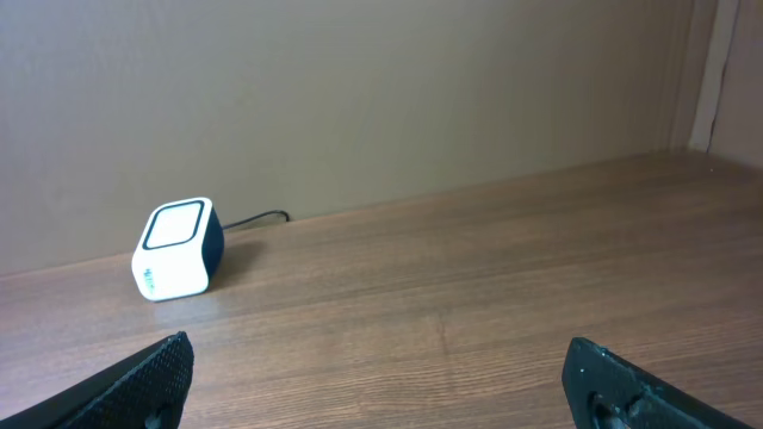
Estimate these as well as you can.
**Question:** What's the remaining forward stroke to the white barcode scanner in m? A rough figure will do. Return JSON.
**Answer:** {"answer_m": 0.34}

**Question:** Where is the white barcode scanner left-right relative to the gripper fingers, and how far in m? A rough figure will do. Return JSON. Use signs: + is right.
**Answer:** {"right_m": -0.25}

